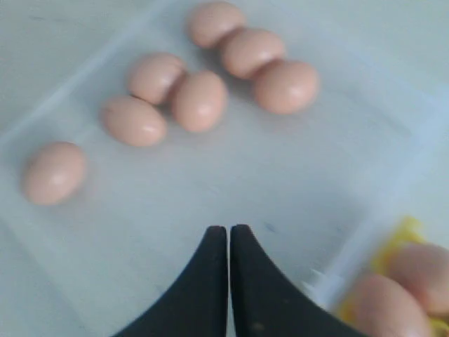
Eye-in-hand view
**Question:** lateral delta fingertips to the brown egg seen at (x=55, y=172)
Give it in centimeters. Just the number. Positive means right.
**Answer:** -12.8

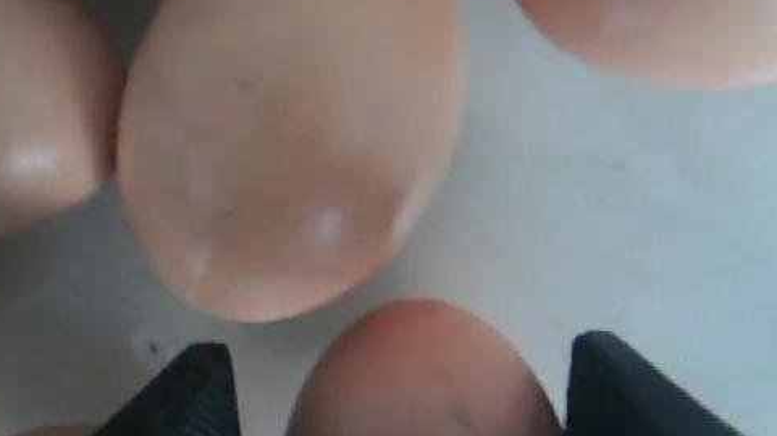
**Question:** lateral delta fingertips to the brown egg seen at (x=293, y=102)
Give it in centimeters. Just the number. Positive means right.
**Answer:** -1.3

